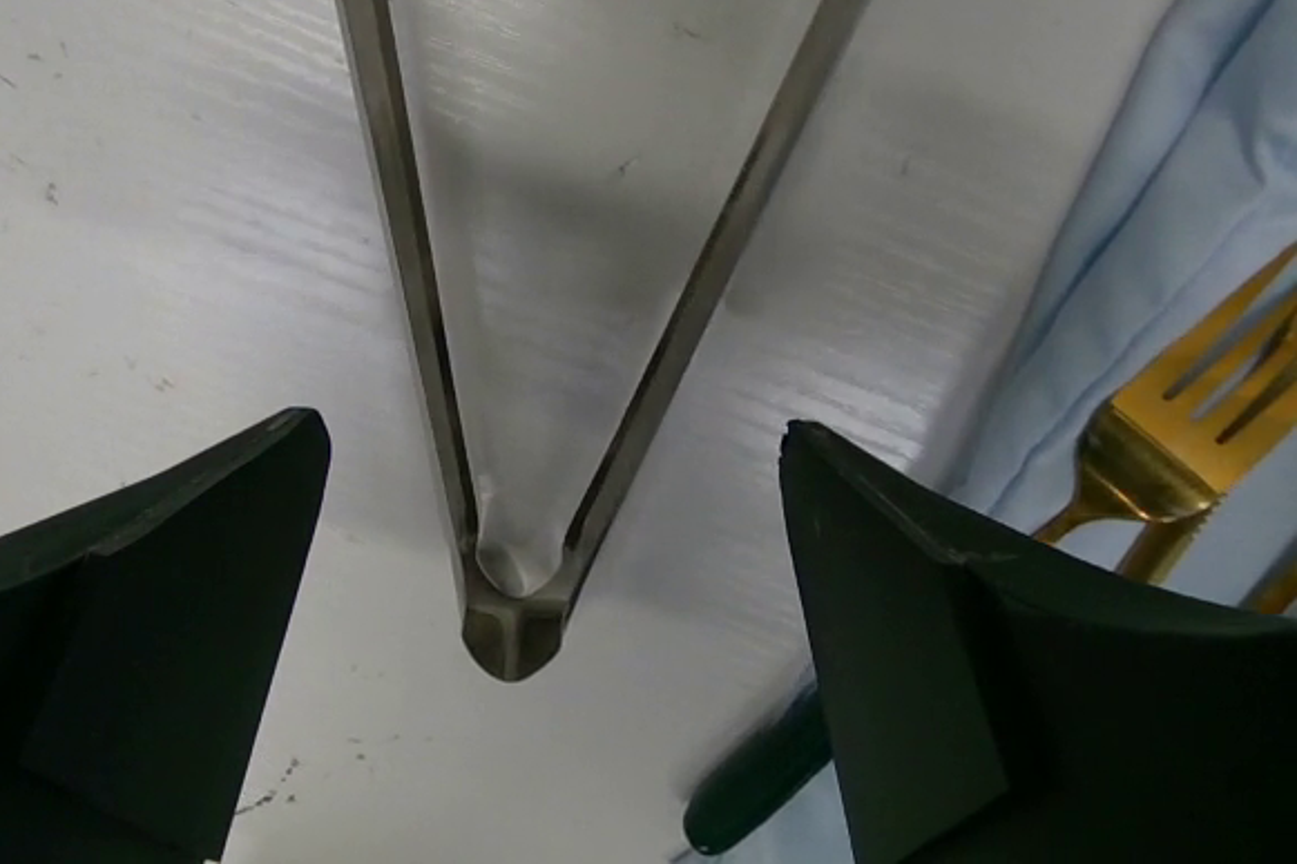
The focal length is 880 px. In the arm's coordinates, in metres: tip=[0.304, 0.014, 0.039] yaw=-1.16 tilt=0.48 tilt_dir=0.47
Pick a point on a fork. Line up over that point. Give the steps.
Fork: pixel (1179, 434)
Where the gripper would land: (557, 365)
Gap right in the picture ≈ 0.116 m
Gap up in the picture ≈ -0.005 m
Picture right, in the arm's axes = (cos(yaw), sin(yaw)) = (cos(-1.16), sin(-1.16)) = (0.399, -0.917)
Picture up, in the arm's axes = (-sin(yaw), cos(yaw)) = (0.917, 0.399)
Move = gap right * picture right + gap up * picture up = 0.116 * (0.399, -0.917) + (-0.005) * (0.917, 0.399) = (0.042, -0.108) m
New position = tip + move = (0.304, 0.014) + (0.042, -0.108) = (0.346, -0.094) m
Length of the move = sqrt(0.042^2 + (-0.108)^2) = 0.116 m
Lined up before moving (within 0.02 m)? 0.116 >= 0.02, so no
